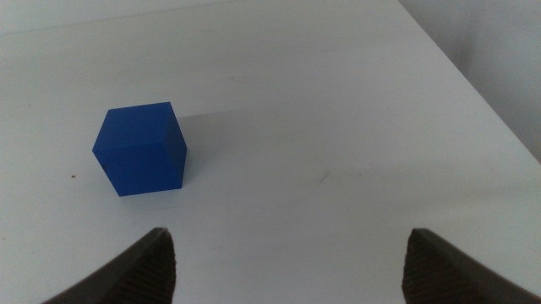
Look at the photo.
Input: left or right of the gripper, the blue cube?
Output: left
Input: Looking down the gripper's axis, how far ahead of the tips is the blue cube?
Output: approx. 15.9 cm
